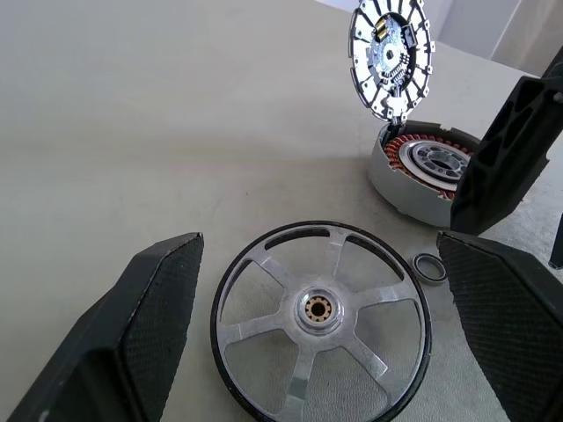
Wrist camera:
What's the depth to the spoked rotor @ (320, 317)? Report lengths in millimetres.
114

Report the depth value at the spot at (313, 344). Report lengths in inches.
4.4

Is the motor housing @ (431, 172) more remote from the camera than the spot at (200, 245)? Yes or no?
Yes.

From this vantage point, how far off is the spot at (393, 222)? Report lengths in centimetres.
21.4

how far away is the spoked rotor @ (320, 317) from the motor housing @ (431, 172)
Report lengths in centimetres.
13.0

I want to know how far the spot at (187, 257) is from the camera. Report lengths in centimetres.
9.1

